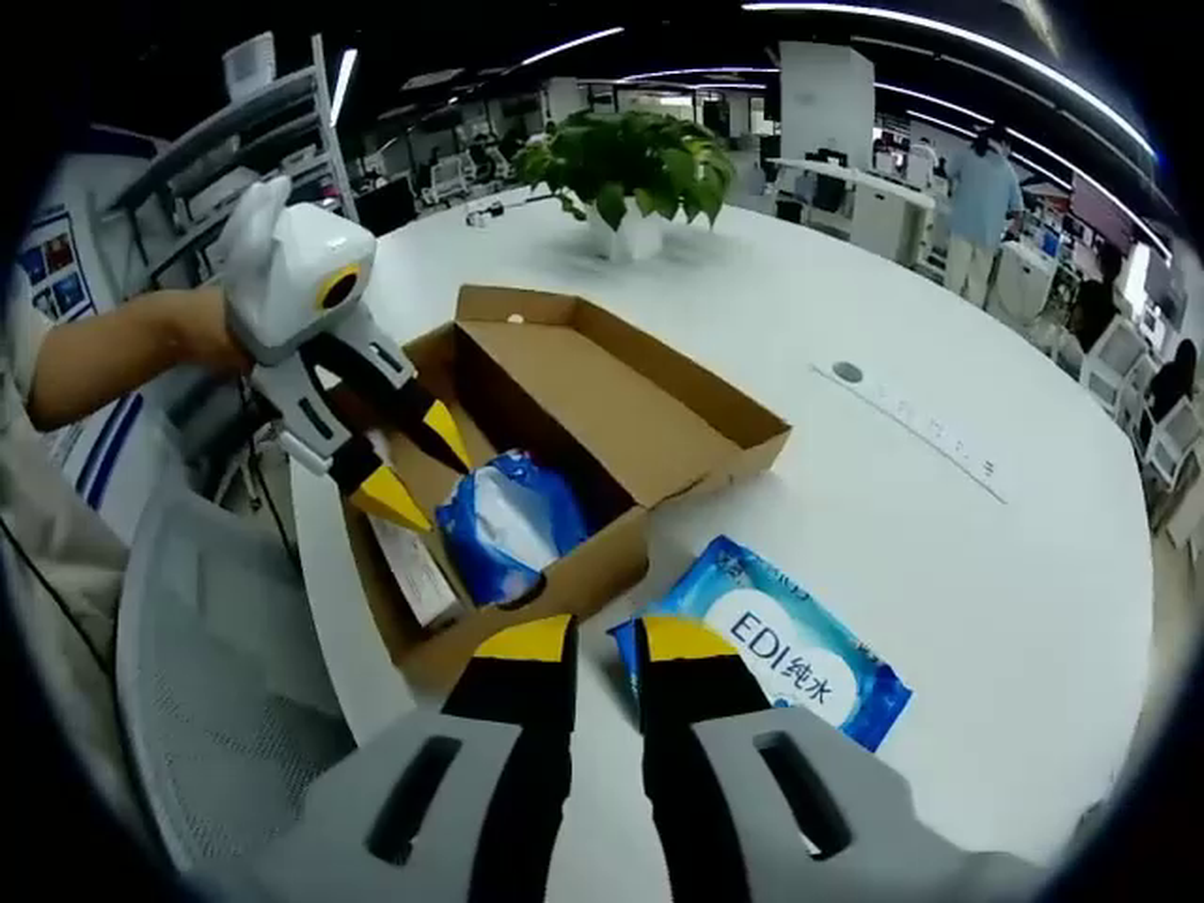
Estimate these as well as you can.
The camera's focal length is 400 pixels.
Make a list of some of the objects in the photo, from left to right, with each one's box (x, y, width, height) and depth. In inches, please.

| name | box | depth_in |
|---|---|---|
| open cardboard box | [344, 286, 446, 404] | 11.3 |
| small white box | [369, 515, 96, 113] | 7.8 |
| white office chair | [421, 156, 49, 49] | 167.2 |
| blue wet wipes pack | [435, 452, 152, 154] | 9.5 |
| green potted plant | [515, 111, 219, 149] | 20.4 |
| blue wet wipes pack | [611, 536, 301, 215] | 7.3 |
| white cabinet | [850, 184, 61, 79] | 77.2 |

